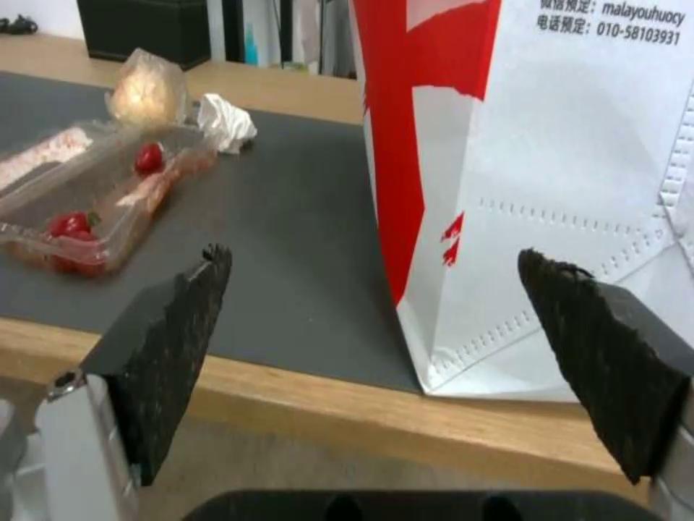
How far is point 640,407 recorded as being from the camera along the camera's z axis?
0.260 ft

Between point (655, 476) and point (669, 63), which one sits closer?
point (655, 476)

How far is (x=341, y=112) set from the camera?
59.4cm

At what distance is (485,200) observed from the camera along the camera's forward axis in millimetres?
181

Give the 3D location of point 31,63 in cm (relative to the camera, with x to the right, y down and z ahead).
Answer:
(-57.0, -26.7, 63.3)

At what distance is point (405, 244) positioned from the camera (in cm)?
22.1

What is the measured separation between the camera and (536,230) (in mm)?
184

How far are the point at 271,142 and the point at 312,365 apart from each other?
0.308 meters

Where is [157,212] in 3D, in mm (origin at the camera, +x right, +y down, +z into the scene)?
(-180, -35, 331)

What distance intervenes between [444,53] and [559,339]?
0.115 m

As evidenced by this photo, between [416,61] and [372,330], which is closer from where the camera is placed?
[416,61]

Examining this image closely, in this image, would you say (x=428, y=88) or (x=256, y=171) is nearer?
(x=428, y=88)

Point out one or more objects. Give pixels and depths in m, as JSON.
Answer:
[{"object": "bag", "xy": [550, 181], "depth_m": 0.175}]

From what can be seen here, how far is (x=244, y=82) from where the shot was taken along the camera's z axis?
673mm

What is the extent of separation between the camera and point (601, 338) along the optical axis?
0.090m

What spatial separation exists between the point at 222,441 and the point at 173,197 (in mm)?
829

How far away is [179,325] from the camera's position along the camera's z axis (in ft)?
0.298

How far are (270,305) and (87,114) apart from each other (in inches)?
16.19
